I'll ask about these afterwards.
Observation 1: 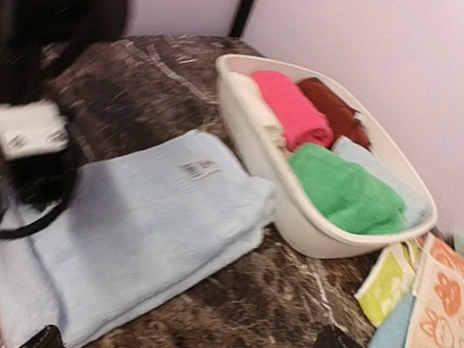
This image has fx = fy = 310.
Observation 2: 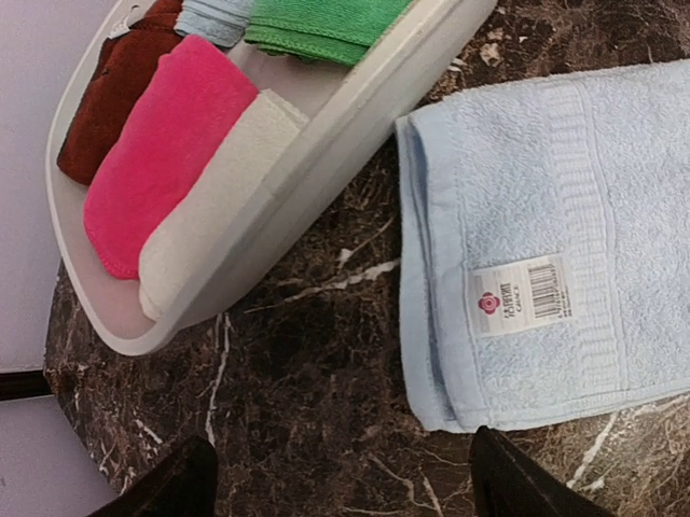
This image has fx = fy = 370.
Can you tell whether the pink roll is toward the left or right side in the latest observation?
Left
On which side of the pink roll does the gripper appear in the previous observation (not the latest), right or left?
Left
